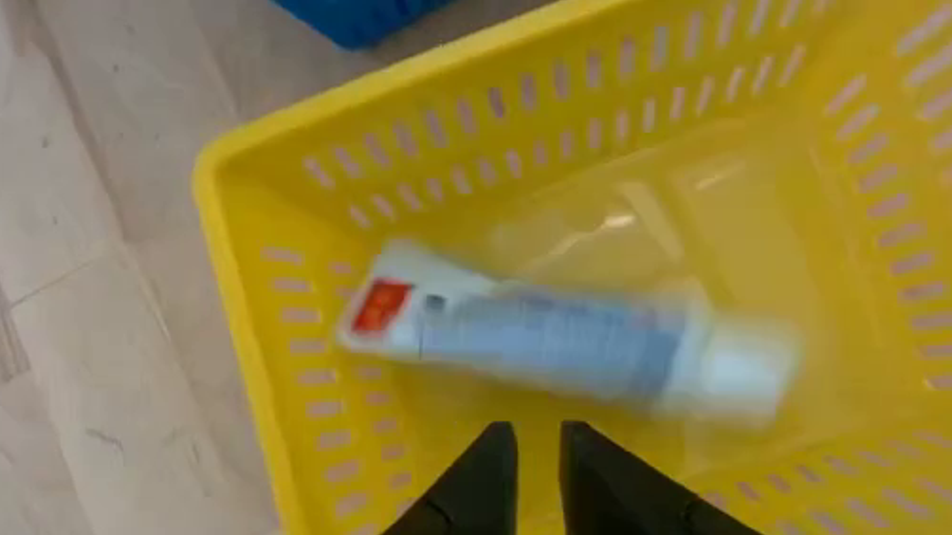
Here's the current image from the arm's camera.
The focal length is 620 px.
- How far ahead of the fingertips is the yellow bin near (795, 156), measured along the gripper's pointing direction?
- 64 millimetres
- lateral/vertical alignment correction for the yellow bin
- Right 70 millimetres and up 45 millimetres
